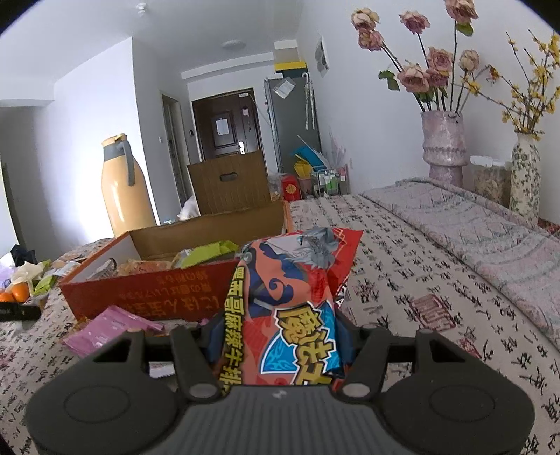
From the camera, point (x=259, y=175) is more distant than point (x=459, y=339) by 1.1 meters.
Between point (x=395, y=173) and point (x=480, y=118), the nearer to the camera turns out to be point (x=480, y=118).
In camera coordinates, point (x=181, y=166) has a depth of 3.6 meters.
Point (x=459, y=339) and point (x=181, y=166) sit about 4.1 meters from each other.
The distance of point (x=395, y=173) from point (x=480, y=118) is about 0.7 meters.
